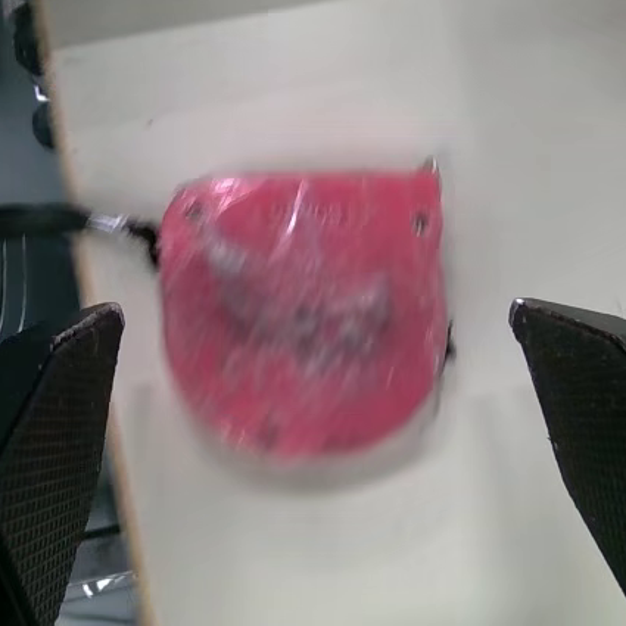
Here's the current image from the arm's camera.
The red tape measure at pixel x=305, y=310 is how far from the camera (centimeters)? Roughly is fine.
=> 11 centimeters.
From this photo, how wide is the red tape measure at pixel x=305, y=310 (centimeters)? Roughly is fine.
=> 6 centimeters.
